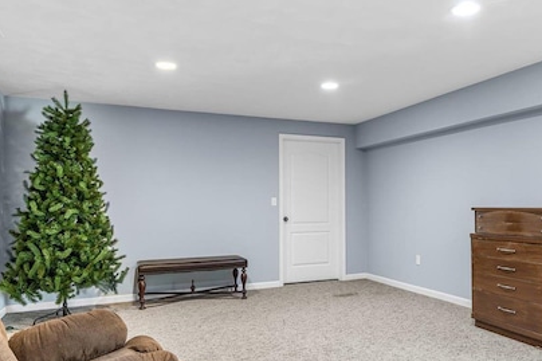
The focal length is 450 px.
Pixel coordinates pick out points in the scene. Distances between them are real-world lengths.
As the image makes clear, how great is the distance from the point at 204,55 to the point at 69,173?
1950 mm

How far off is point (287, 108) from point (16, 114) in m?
2.97

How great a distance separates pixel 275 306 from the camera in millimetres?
4945

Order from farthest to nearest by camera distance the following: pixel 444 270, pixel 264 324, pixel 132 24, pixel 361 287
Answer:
pixel 361 287 → pixel 444 270 → pixel 264 324 → pixel 132 24

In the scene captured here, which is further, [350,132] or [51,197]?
[350,132]

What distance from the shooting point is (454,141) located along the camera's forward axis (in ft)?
16.3

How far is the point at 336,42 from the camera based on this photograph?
11.0 feet

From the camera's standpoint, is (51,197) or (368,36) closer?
(368,36)

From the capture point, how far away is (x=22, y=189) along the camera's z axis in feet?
17.1

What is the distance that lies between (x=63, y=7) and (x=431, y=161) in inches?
160

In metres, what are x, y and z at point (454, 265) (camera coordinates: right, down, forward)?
(2.07, 0.95, 4.84)

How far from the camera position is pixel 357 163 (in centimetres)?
670

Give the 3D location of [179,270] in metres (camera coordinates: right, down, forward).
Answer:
(-1.02, 1.02, 5.17)

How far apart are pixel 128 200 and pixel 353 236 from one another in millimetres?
3152

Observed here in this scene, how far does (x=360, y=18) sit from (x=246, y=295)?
364cm

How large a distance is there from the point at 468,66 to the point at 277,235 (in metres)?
3.37

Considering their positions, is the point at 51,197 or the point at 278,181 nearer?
the point at 51,197

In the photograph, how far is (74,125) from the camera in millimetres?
4789

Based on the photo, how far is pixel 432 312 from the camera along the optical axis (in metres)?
4.43

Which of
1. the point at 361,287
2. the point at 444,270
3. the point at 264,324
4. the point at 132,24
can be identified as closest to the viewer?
the point at 132,24

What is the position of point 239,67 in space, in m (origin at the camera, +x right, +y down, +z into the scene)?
(-0.26, -0.97, 4.02)

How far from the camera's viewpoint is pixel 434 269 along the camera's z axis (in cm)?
517

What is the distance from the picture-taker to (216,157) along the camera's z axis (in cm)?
596
